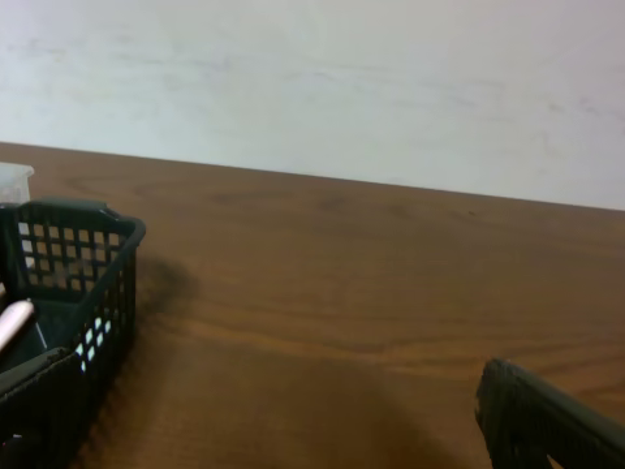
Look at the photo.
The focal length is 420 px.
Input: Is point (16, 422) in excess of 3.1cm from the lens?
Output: Yes
